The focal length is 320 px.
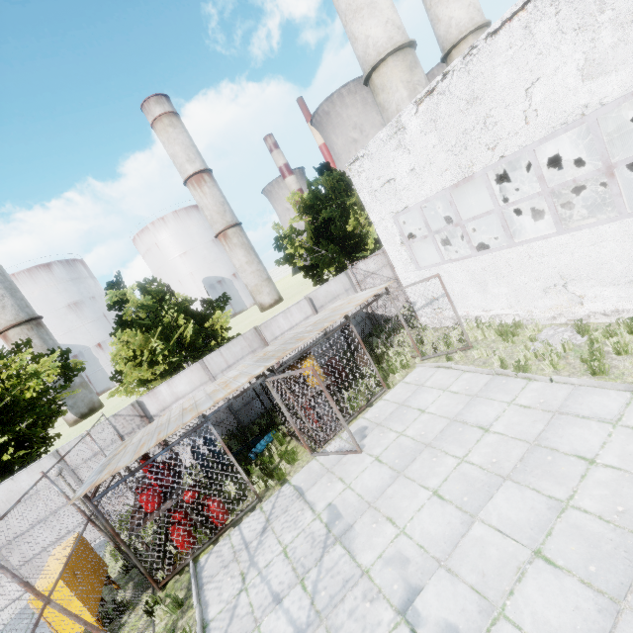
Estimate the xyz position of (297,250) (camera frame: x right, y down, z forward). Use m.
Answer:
(-1.19, -4.06, 19.55)

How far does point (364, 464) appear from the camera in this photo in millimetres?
8344

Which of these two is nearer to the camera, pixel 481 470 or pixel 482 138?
pixel 481 470

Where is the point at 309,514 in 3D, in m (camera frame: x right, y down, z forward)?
(-0.18, 4.83, 7.71)

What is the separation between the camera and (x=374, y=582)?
5516 mm

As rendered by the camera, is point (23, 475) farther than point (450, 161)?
Yes

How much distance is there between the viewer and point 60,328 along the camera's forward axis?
7669cm

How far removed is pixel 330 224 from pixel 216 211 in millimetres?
45987

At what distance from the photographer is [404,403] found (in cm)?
999

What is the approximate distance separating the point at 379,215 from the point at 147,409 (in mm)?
12466

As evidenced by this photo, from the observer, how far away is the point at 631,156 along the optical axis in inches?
263

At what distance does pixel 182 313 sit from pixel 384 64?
16248mm

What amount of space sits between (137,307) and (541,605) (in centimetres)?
1586

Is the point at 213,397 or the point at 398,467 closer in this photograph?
the point at 398,467

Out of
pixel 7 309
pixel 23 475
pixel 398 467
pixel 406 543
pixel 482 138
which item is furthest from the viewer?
pixel 7 309

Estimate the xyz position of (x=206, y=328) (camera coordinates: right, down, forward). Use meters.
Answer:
(-5.40, 0.60, 15.48)

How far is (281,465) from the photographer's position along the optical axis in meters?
9.91

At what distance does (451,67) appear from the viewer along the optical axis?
8398mm

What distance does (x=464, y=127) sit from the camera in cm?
891

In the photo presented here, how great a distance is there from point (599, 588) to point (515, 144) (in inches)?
356

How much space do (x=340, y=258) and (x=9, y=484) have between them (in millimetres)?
18168

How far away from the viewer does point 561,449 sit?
6.00m

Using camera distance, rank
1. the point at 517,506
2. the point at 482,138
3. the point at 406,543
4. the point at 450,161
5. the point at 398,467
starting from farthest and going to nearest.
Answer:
the point at 450,161 > the point at 482,138 > the point at 398,467 > the point at 406,543 > the point at 517,506
